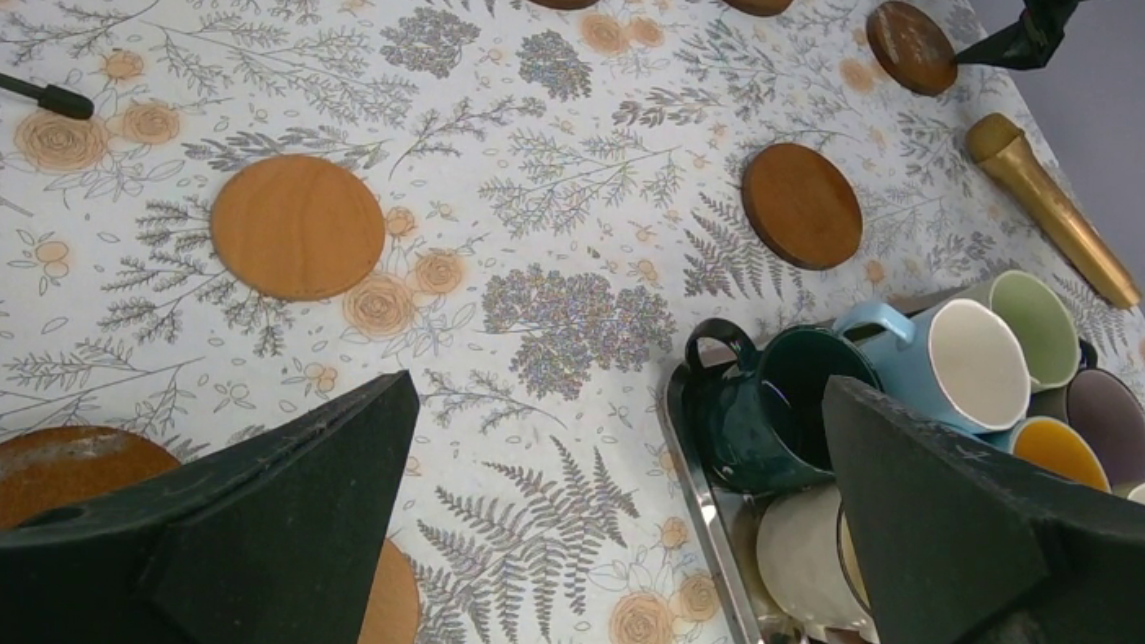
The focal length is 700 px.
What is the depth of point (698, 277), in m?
0.502
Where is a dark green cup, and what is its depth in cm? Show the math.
Position in the image: (754, 418)
Edge pixels: (772, 492), (787, 329)
Size in the image = sqrt((787 - 772)**2 + (492 - 329)**2) = 164 px
Actual size ~ 9.6 cm
Distance = focal length * actual size / size in the image = 700 * 9.6 / 164 = 41.0 cm
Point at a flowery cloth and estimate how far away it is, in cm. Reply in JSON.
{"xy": [260, 28], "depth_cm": 43.5}
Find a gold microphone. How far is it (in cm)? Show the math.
Position in the image: (1000, 149)
Edge pixels: (977, 124), (1140, 298)
Size in the image = sqrt((1140 - 977)**2 + (298 - 124)**2) = 238 px
Actual size ~ 23.4 cm
Distance = focal length * actual size / size in the image = 700 * 23.4 / 238 = 68.8 cm
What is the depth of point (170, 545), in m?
0.070
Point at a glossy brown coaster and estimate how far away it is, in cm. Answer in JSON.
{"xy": [294, 216], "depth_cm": 39.6}
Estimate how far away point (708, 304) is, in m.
0.497
